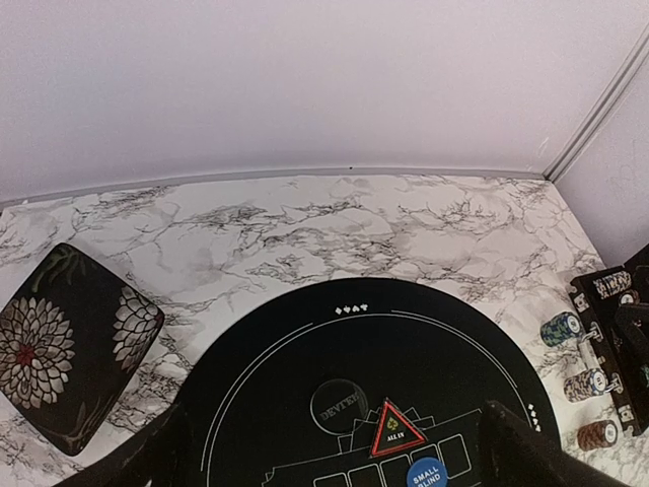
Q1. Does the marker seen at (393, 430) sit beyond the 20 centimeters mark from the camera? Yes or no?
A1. Yes

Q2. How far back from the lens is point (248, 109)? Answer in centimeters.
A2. It's roughly 43.5 centimeters from the lens.

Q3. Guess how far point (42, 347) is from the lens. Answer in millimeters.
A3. Looks like 283 millimeters.

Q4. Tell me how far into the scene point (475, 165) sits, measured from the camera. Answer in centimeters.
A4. Maybe 65.3 centimeters.

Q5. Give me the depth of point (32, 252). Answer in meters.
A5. Its depth is about 0.349 meters.

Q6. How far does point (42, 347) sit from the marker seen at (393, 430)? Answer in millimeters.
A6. About 407 millimeters.

